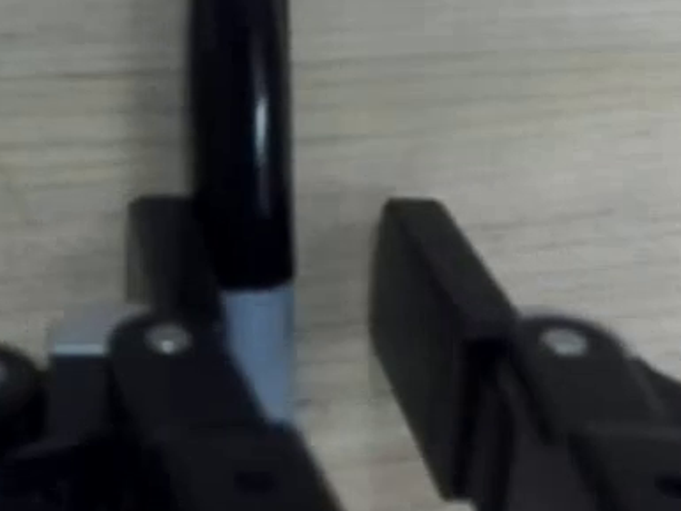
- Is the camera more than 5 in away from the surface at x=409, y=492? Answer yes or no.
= Yes.
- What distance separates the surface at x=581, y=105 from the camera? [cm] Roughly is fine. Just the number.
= 18
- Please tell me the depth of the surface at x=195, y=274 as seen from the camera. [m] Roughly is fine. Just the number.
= 0.15
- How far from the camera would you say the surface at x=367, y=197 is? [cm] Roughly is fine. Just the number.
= 18
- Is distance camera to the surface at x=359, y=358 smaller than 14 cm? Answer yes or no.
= No.
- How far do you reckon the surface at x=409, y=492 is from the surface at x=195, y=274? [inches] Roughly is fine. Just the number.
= 2
